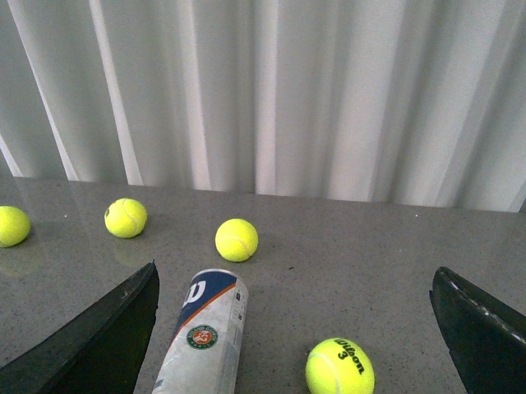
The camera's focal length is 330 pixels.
Compared with the jaws, is the can at <200, 364> on the left or the right? left
What is the remaining forward travel for the fingers to reach the can at <200, 364>? (in meters) 0.104
The can at <200, 364>: how far above or below the gripper axis, as the wrist camera sees it? (in meters) 0.206 down
